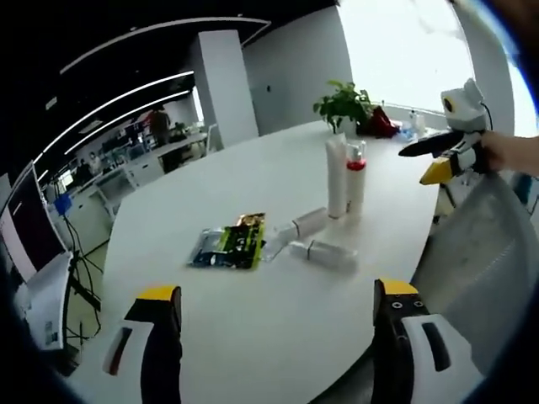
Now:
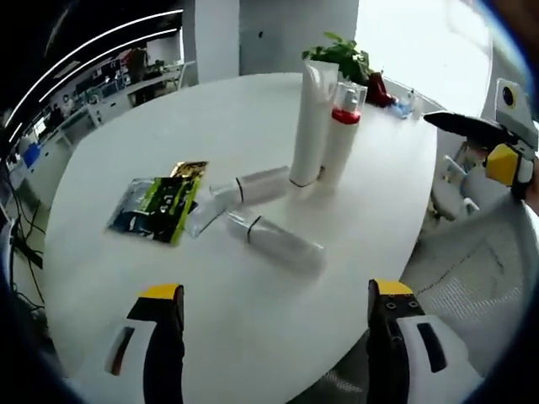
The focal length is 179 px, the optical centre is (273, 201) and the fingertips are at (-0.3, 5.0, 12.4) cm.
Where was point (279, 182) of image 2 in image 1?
[321, 218]
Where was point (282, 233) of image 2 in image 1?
[330, 249]
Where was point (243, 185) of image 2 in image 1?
[298, 224]
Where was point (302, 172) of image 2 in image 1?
[336, 209]
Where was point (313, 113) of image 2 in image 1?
[336, 168]
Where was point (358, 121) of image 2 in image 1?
[365, 166]
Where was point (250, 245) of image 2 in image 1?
[309, 260]
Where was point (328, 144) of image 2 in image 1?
[349, 187]
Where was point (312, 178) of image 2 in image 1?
[342, 211]
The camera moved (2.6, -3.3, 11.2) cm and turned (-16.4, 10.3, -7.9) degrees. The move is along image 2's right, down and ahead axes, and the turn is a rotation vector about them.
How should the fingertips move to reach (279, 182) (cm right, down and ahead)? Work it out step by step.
Match in image 1: (321, 218)
Lens distortion: too large to triangulate
Estimated depth: about 25.4 cm
Right of the camera = (x - centre x) * depth / focal length = (279 - 273) * 25.4 / 179 = 0.9 cm
Down from the camera = (y - centre y) * depth / focal length = (182 - 201) * 25.4 / 179 = -2.7 cm
Offset = (right, down, depth) - fingertips = (0.9, -2.7, 25.4) - (-0.3, 5.0, 12.4) = (1.2, -7.7, 13.0) cm
Between the fingers? no
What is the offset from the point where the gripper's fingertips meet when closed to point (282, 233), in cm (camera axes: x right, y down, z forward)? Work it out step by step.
Match in image 1: (330, 249)
Lens distortion: too large to triangulate
Estimated depth: about 18.9 cm
Right of the camera = (x - centre x) * depth / focal length = (282 - 273) * 18.9 / 179 = 1.0 cm
Down from the camera = (y - centre y) * depth / focal length = (233 - 201) * 18.9 / 179 = 3.4 cm
Offset = (right, down, depth) - fingertips = (1.0, 3.4, 18.9) - (-0.3, 5.0, 12.4) = (1.3, -1.6, 6.5) cm
Between the fingers? no
